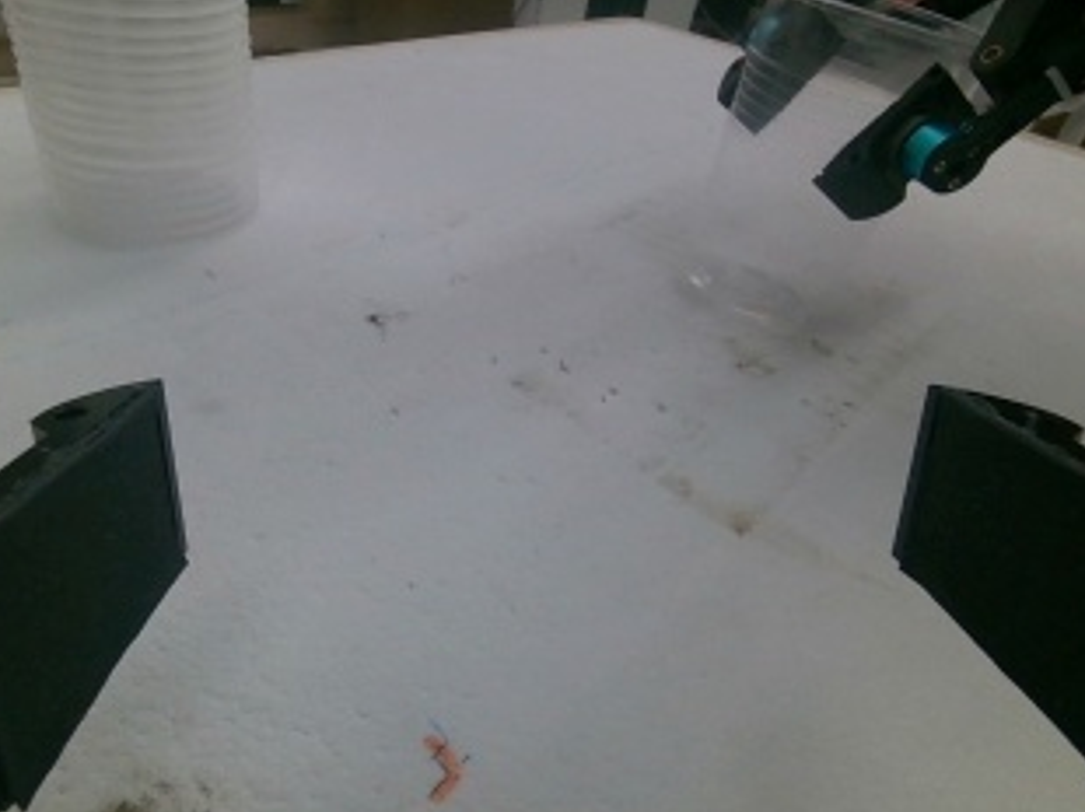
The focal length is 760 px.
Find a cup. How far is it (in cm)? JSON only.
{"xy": [131, 47], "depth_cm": 21.4}
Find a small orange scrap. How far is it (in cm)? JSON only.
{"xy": [435, 743], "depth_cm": 13.1}
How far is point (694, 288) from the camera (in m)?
0.27
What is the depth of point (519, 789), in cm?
12.7
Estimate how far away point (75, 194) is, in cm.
24.1
